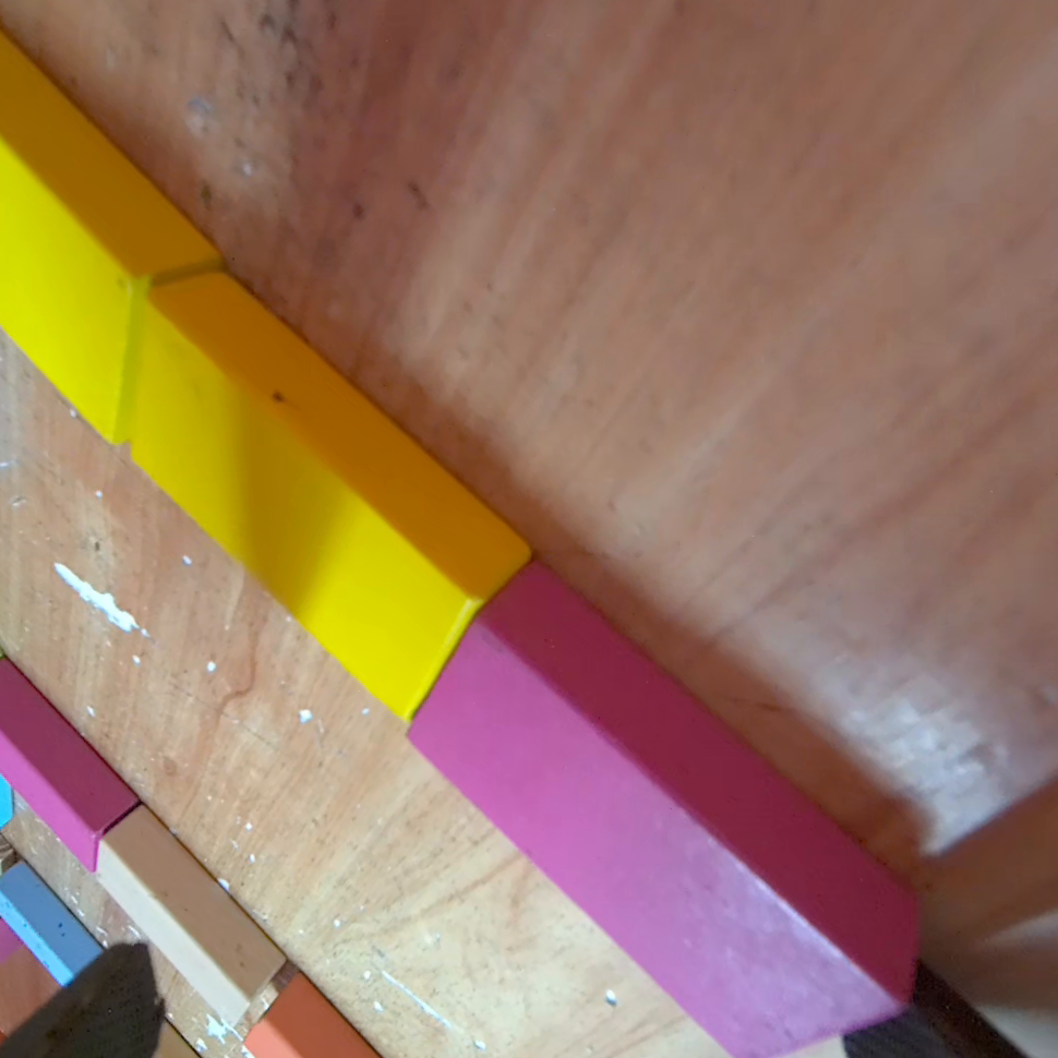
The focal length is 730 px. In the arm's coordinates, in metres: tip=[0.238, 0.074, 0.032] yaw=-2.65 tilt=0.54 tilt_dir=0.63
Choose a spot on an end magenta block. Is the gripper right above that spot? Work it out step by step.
End magenta block: pixel (660, 820)
Where the gripper would land: (598, 830)
Gap right in the picture ~ 0.013 m
Gap up in the picture ~ 0.025 m
Picture right, in the arm's axes = (cos(yaw), sin(yaw)) = (cos(-2.65), sin(-2.65)) = (-0.882, -0.472)
Picture up, in the arm's axes = (-sin(yaw), cos(yaw)) = (0.472, -0.882)
Move = gap right * picture right + gap up * picture up = 0.013 * (-0.882, -0.472) + 0.025 * (0.472, -0.882) = (0.000, -0.028) m
New position = tip + move = (0.238, 0.074) + (0.000, -0.028) = (0.238, 0.046) m
Length of the move = sqrt(0.000**2 + (-0.028)**2) = 0.028 m
Lined up (within 0.02 m)? 0.028 >= 0.02, so no
